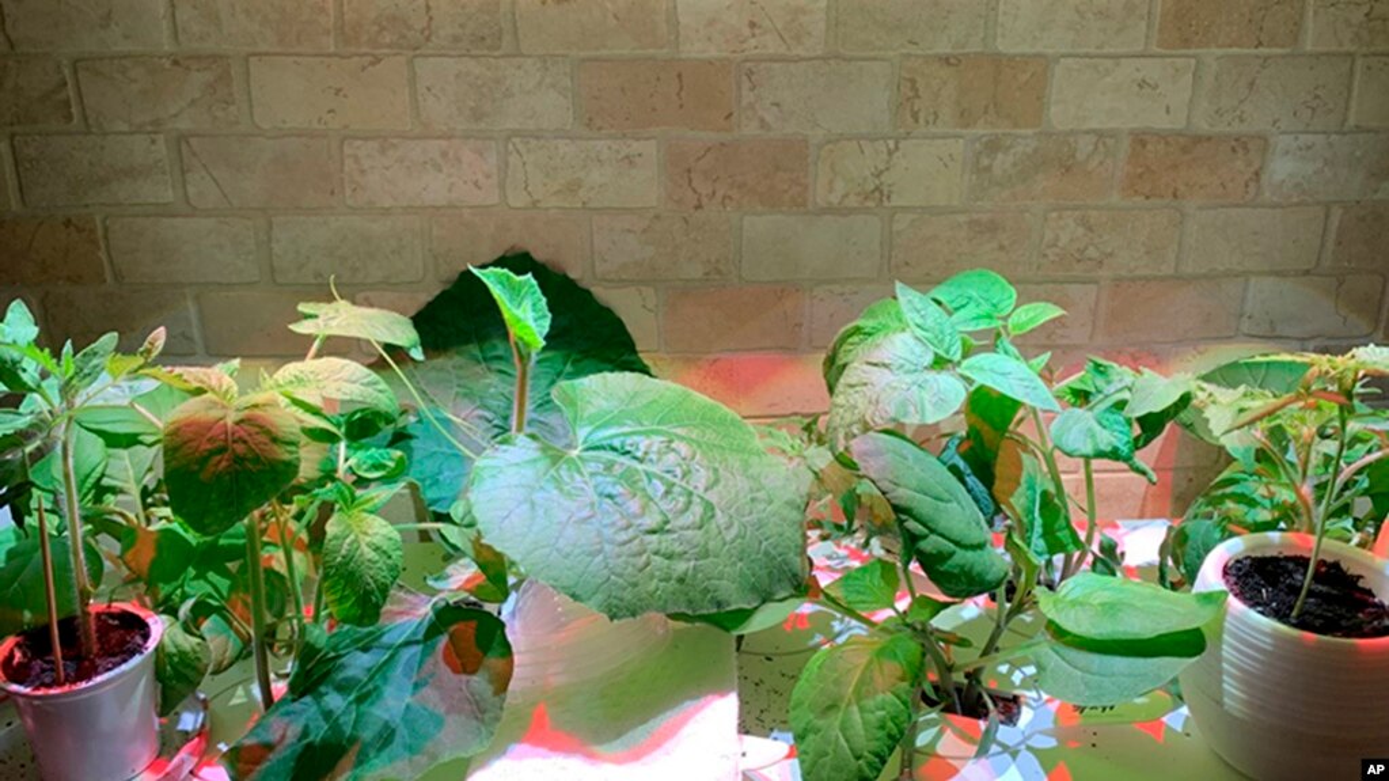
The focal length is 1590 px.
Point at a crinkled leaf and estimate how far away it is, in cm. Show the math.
Location: (646, 501)
Edges: (474, 474), (801, 527)
Size in pixels = √((801 − 474)² + (527 − 474)²) = 331 px
Actual size ≈ 19.2 cm
Depth = focal length × actual size ÷ size in pixels = 1590 × 19.2 ÷ 331 = 92.2 cm
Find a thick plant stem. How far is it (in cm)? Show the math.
Location: (78, 545)
Edges: (67, 423), (88, 659)
Size in pixels = √((88 − 67)² + (659 − 423)²) = 237 px
Actual size ≈ 14.1 cm
Depth = focal length × actual size ÷ size in pixels = 1590 × 14.1 ÷ 237 = 94.6 cm
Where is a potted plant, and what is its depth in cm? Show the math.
Location: (974, 530)
Edges: (911, 776), (994, 276)
Size in pixels = √((994 − 911)² + (776 − 276)²) = 507 px
Actual size ≈ 32.1 cm
Depth = focal length × actual size ÷ size in pixels = 1590 × 32.1 ÷ 507 = 100.7 cm
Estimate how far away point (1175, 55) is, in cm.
124.4
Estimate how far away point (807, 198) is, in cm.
126.5
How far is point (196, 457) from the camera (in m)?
0.873
